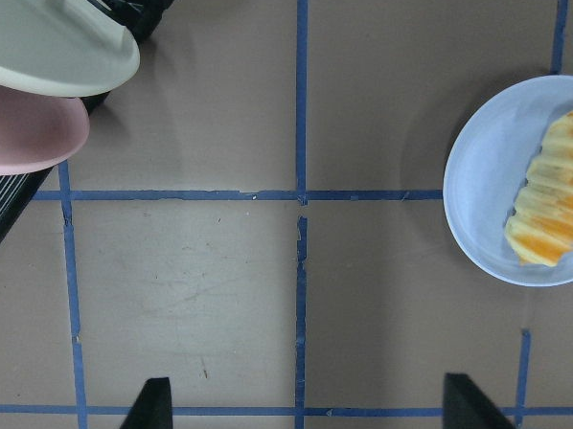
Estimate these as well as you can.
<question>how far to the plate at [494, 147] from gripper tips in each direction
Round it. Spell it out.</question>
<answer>Right twenty-one centimetres, then up ten centimetres, then forward twenty-nine centimetres.</answer>
